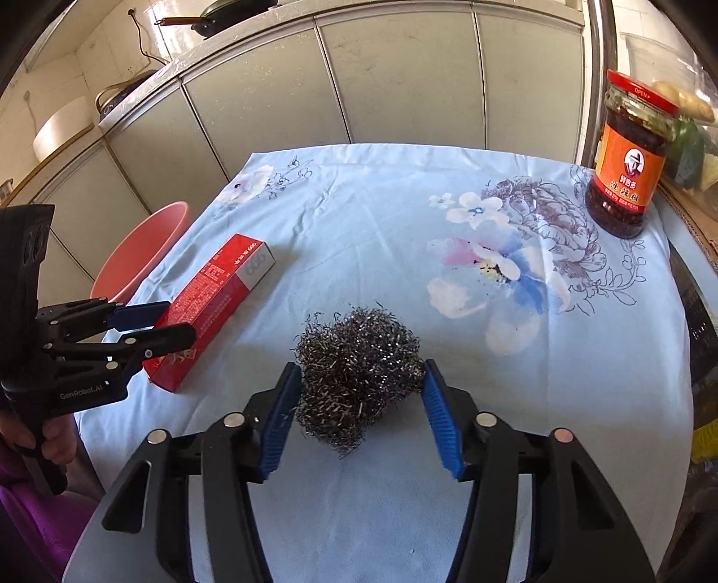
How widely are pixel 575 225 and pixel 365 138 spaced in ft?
2.131

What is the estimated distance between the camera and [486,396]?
12.5 cm

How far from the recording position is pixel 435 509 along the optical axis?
9.6cm

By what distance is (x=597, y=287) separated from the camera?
0.140 m

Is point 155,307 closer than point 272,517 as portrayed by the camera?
No

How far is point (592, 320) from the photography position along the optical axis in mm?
129

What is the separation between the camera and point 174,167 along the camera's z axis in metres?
0.675

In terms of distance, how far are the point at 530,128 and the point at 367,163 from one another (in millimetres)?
710

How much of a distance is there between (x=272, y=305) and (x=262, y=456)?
0.137 meters

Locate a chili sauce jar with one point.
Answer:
[628,162]

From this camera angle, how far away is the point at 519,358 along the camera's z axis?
0.432 feet

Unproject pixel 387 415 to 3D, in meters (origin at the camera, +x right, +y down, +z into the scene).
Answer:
(0.014, 0.061, 0.131)

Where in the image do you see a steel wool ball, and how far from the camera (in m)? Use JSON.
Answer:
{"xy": [359, 381], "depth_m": 0.112}

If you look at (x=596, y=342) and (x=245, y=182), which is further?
(x=245, y=182)

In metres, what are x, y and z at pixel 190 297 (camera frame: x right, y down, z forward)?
(-0.129, 0.001, 0.182)

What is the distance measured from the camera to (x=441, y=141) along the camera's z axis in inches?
26.67

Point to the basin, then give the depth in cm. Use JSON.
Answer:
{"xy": [144, 251], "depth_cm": 39.6}

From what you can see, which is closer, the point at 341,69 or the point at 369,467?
the point at 369,467

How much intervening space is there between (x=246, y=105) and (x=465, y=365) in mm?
785

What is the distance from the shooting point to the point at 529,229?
0.601ft
